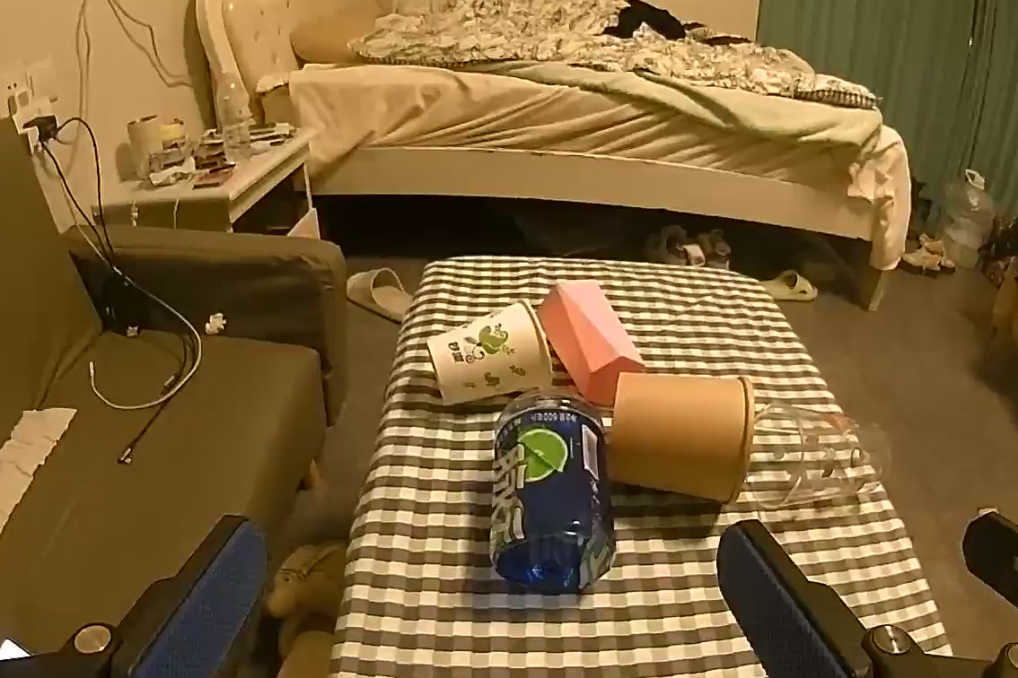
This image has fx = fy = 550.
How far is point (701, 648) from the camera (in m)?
0.27
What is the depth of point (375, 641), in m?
0.27
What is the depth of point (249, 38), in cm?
127.0
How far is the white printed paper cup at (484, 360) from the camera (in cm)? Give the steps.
Real size ~ 8.1 cm
Opposite edges: (436, 376), (545, 340)
Apparent size = sqrt((545 - 436)**2 + (376 - 340)**2) = 115 px
Distance from the camera = focal length * real size / apparent size = 550 * 8.1 / 115 = 38.7 cm
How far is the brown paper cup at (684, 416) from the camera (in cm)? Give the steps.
Real size ~ 7.3 cm
Opposite edges: (670, 491), (692, 375)
Apparent size = sqrt((692 - 670)**2 + (491 - 375)**2) = 118 px
Distance from the camera = focal length * real size / apparent size = 550 * 7.3 / 118 = 34.0 cm
